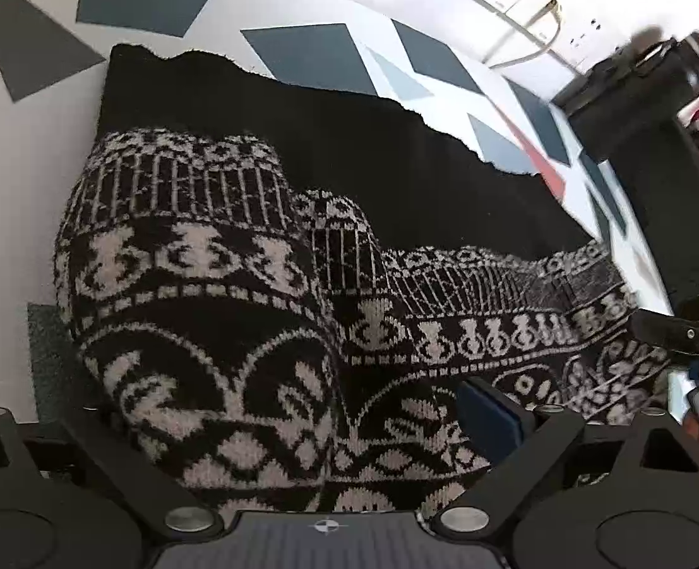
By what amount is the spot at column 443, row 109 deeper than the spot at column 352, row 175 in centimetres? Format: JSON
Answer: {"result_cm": 11.7}
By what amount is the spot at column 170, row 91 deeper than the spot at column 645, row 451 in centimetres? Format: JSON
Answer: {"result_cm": 9.6}
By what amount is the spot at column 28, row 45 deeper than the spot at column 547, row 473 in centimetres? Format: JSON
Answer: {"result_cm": 8.1}
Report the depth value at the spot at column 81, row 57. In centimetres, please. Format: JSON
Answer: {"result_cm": 16.9}
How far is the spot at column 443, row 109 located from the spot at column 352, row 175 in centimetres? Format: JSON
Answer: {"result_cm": 15.8}
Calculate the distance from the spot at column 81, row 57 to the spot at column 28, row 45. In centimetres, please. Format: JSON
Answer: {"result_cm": 2.8}
